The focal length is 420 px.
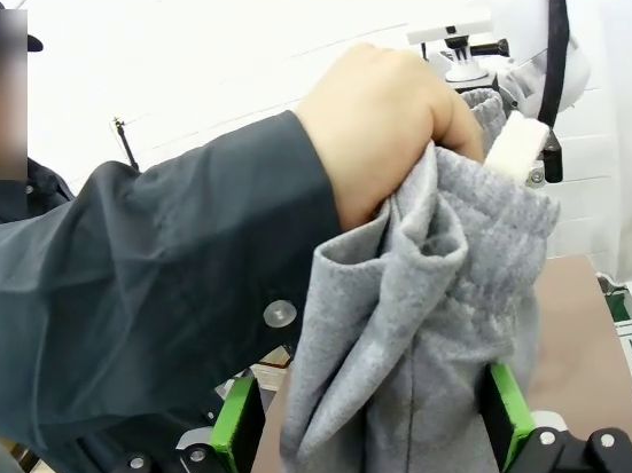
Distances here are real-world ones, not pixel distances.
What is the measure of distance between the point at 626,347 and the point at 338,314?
81.4cm

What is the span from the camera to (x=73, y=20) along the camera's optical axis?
1789mm

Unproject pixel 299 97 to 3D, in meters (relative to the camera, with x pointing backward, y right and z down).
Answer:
(-1.737, -0.072, -0.604)

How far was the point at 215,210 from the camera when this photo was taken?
5.62 inches

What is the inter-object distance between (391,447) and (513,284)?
0.065 meters

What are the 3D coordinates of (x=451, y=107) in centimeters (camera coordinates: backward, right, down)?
(-15.6, 5.4, -5.3)

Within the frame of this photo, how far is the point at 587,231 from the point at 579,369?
1.411 meters

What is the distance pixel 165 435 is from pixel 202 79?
1.689m

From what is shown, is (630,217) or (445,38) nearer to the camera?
(445,38)

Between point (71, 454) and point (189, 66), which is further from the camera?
point (189, 66)

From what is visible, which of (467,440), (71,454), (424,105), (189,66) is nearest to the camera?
(467,440)

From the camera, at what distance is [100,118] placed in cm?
203.0

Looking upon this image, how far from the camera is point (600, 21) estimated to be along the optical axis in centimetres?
120.0

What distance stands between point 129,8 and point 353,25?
1136 mm

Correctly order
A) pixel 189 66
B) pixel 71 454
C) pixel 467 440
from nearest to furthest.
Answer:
pixel 467 440, pixel 71 454, pixel 189 66

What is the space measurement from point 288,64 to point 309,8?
0.264 meters

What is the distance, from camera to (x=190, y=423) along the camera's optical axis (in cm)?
54.5

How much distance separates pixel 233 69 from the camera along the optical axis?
5.750ft

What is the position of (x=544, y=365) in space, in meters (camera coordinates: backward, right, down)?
(-0.541, 0.346, 0.196)

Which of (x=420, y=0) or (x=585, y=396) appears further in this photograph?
(x=420, y=0)

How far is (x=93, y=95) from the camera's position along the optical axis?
197.5 centimetres

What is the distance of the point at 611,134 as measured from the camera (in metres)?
1.387

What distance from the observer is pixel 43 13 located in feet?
5.940
